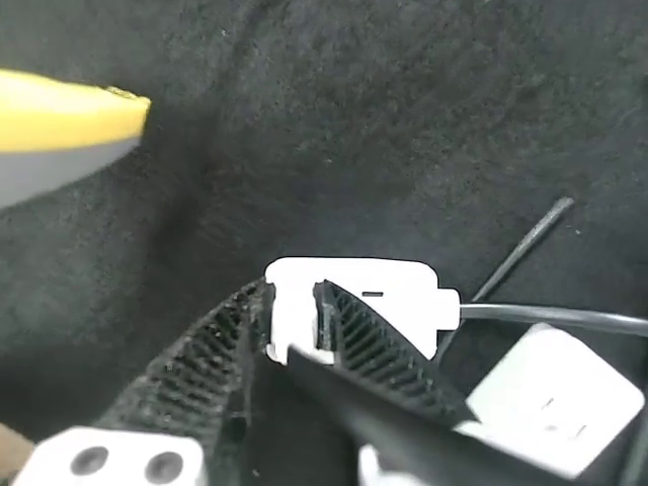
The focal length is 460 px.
Not the pixel distance, the real one: how far is the point at (397, 62) from the outlet socket at (375, 294)? Report lengths in mm. Just the number.
73
The outlet socket at (375, 294) is how far from the camera? Report lengths in mm. Just the number.
133
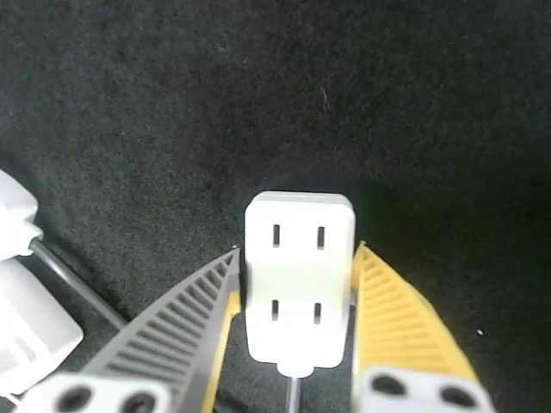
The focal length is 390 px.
Not the pixel distance, the real one: how far is the point at (115, 60) from the white outlet block at (299, 288)? Report lengths in mm. Just the number.
98
The white outlet block at (299, 288) is how far from the camera? Report lengths in mm. Just the number.
112
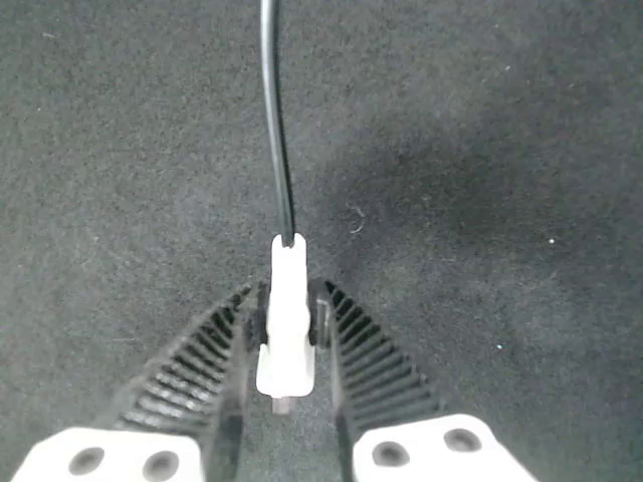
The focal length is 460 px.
Not the pixel distance, the real one: how far is the point at (291, 325) from the point at (557, 186)? Report lengths in mm. Just the number.
91
The point at (607, 88) is how far from the camera? Report lengths in mm. Just the number.
136
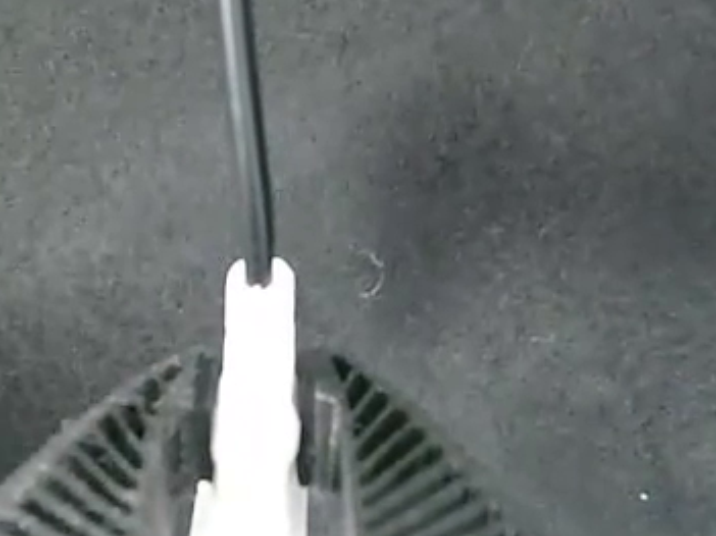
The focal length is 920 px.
Not the pixel distance, the real one: how far is the point at (294, 426) from the white plug at (258, 467)? Report lengths in mm. Just the number.
7
The white plug at (258, 467) is how far from the camera? Report lengths in mm. Just the number.
120
